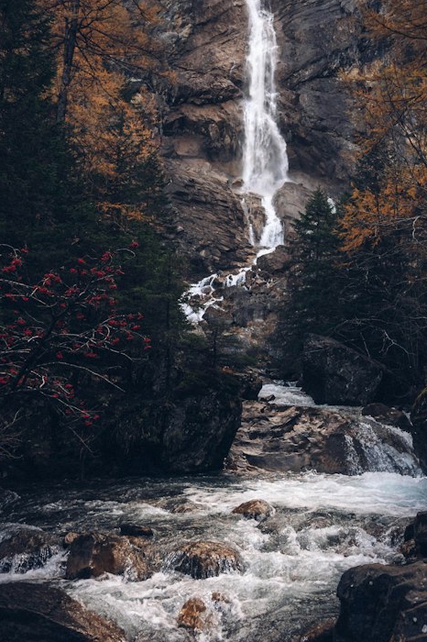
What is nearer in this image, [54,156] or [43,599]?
[43,599]

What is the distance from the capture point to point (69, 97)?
18522mm

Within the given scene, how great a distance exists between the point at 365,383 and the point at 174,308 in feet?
23.9

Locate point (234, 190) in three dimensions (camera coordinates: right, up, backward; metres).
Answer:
(1.95, 12.08, -51.25)

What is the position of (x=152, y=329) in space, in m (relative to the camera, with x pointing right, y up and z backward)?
(-1.64, -0.11, -16.56)

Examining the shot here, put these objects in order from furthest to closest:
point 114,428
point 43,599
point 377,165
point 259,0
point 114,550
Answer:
point 259,0, point 377,165, point 114,428, point 114,550, point 43,599

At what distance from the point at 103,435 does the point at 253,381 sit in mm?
8644

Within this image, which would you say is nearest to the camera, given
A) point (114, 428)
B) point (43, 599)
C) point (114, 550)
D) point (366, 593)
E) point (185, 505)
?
point (366, 593)

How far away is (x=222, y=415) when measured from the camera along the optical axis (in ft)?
45.8

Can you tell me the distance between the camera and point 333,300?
24.0 meters

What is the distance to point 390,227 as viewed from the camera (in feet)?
40.0

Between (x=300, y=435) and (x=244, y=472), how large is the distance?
115 inches

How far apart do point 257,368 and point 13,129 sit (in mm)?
16401

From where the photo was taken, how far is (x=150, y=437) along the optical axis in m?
13.5

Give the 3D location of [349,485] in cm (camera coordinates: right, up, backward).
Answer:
(287, -330, -1249)

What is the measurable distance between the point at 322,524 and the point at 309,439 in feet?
20.4

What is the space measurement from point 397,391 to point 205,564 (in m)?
14.9

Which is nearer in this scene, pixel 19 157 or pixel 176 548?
pixel 176 548

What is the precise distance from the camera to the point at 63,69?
17.2m

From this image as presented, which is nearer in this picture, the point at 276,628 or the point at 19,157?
the point at 276,628

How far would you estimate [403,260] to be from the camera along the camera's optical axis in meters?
19.2

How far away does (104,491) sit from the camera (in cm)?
1178

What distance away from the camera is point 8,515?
995cm
